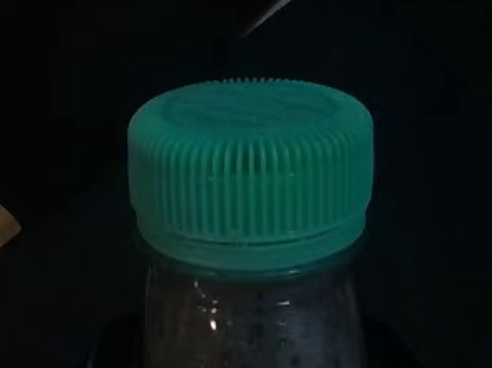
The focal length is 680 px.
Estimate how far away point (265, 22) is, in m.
0.727
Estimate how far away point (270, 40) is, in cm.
72.1
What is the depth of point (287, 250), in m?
0.070
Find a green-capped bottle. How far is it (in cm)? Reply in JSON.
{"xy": [250, 298], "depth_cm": 7.2}
